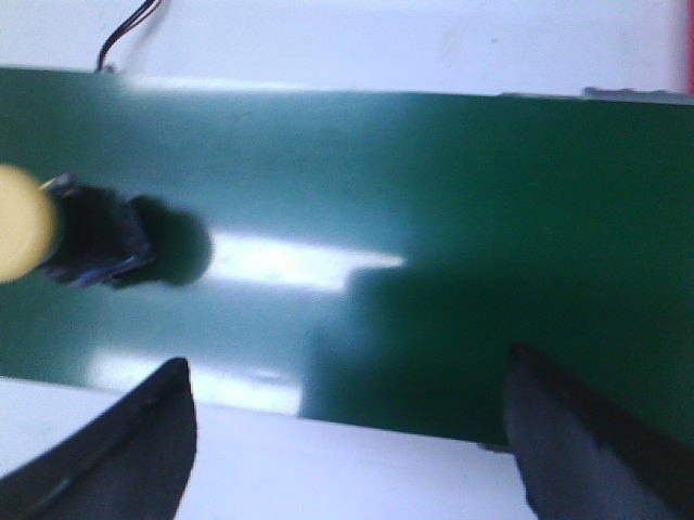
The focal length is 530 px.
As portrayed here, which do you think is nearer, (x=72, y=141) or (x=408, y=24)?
(x=72, y=141)

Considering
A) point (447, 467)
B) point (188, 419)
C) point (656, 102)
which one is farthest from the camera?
point (447, 467)

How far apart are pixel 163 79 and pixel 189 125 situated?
0.024m

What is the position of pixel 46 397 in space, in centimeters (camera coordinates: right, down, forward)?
(-17.2, 8.7, 31.2)

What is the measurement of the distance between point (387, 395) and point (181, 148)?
0.140m

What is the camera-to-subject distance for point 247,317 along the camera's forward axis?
0.760ft

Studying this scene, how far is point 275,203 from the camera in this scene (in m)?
0.233

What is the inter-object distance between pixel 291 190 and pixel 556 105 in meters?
0.118

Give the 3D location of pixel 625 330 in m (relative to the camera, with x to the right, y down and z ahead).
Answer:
(0.114, 0.034, 0.217)

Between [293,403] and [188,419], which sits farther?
[293,403]

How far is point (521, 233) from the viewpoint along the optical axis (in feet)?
0.734

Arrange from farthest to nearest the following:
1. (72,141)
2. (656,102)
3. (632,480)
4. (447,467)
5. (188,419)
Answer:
(447,467) > (72,141) > (656,102) > (188,419) > (632,480)

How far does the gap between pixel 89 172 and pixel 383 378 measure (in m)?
0.159

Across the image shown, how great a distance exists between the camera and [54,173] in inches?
9.56

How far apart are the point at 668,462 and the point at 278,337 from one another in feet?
0.575

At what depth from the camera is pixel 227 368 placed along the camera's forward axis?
0.231m

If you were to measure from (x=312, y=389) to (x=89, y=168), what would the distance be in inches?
5.51

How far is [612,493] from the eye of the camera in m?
0.073

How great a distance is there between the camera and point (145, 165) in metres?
0.239

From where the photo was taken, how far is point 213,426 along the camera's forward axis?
302mm

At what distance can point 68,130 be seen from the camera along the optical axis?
243mm

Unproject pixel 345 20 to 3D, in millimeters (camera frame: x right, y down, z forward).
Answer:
(1, -132, 311)

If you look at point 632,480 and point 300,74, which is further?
point 300,74
